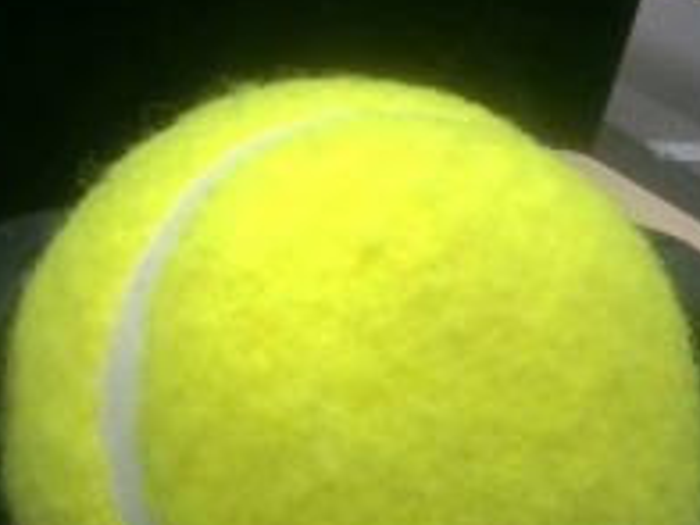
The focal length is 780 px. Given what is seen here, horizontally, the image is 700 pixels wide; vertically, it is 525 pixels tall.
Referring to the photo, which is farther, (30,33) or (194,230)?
(30,33)

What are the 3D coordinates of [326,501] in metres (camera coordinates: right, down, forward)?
(-0.001, 0.013, 0.045)

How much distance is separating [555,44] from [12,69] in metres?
0.905

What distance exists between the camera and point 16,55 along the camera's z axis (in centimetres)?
101.8

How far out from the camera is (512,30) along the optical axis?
1.413m

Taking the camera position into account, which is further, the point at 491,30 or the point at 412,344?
the point at 491,30

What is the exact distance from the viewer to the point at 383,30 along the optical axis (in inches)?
51.97

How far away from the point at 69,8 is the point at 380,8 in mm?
520

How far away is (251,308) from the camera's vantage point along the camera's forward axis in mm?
46

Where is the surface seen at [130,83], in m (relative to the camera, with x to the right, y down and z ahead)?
(-0.336, -0.273, 1.143)

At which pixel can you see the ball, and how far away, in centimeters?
(358,369), 4.6 centimeters

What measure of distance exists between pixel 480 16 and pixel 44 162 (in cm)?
80.1

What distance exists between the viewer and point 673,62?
2.225 m

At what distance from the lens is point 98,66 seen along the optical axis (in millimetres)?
1096

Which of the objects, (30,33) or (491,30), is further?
(491,30)

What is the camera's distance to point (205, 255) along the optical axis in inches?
1.86

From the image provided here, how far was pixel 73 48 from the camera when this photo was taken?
1054 mm
